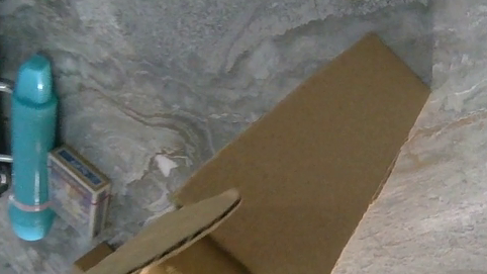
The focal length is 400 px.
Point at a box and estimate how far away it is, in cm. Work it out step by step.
Position in the image: (78, 188)
Edge pixels: (47, 166), (105, 215)
Size in pixels = √((105 − 47)² + (215 − 166)²) = 76 px
Real size ≈ 6.9 cm
Distance from the camera = focal length × real size ÷ size in pixels = 400 × 6.9 ÷ 76 = 36.3 cm
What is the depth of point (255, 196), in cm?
10.2
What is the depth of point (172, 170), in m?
0.310
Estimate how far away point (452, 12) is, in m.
0.163
